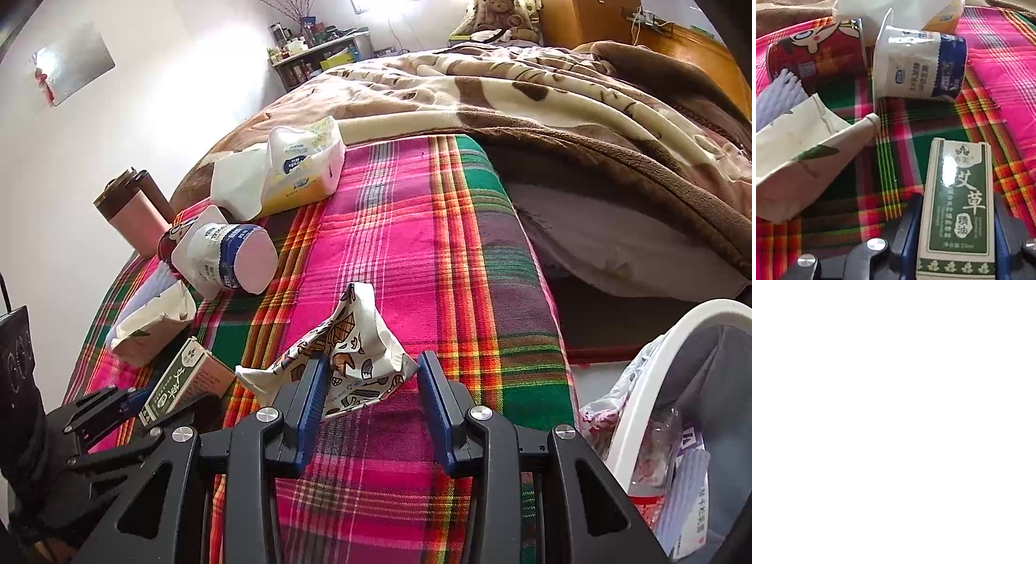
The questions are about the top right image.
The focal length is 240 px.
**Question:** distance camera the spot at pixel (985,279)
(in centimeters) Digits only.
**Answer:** 7.3

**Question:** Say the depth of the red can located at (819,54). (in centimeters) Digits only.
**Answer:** 17.1

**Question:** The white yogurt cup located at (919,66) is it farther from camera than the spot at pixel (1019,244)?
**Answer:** Yes.

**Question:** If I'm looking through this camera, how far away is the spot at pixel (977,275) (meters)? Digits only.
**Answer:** 0.075

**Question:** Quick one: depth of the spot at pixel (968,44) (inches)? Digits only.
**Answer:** 9.1

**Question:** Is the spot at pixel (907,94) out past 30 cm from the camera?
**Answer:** No.

